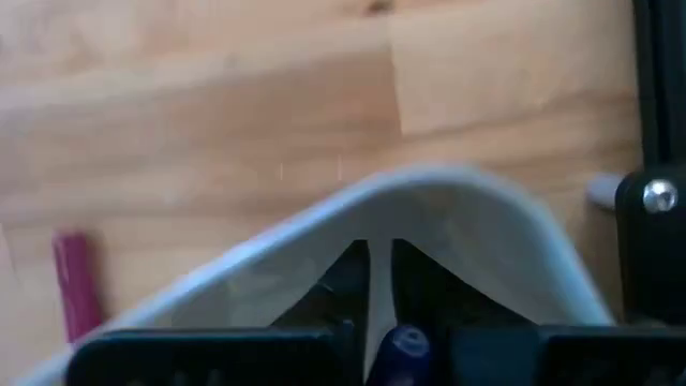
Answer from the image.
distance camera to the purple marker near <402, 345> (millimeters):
66
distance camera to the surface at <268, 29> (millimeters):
135
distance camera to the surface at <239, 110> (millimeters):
139
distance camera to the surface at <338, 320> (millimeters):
60
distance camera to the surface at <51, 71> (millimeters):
140
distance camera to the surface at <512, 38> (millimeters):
132
